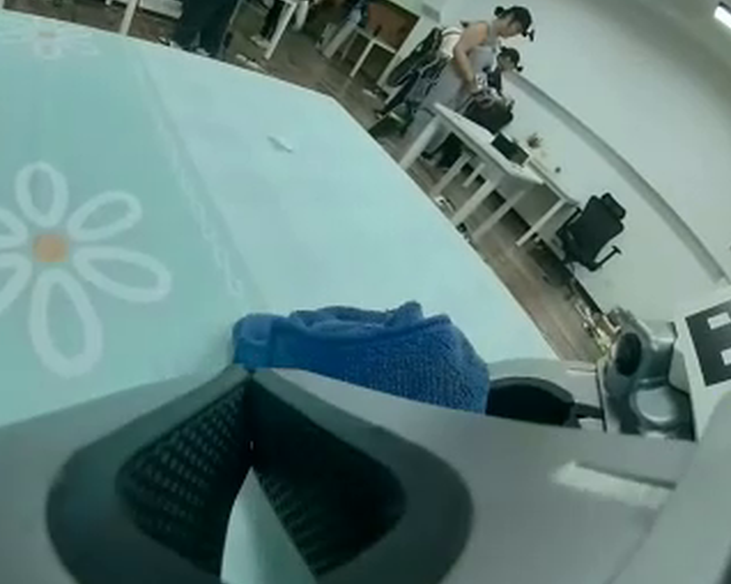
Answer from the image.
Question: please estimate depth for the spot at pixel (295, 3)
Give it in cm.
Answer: 271.4

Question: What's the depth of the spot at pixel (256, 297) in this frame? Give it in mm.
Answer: 247

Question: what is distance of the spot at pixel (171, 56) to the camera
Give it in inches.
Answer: 15.4

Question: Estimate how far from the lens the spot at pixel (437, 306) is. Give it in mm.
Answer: 410

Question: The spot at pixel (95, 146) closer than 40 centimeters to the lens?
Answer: Yes

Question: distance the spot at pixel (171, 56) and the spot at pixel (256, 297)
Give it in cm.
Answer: 44.6

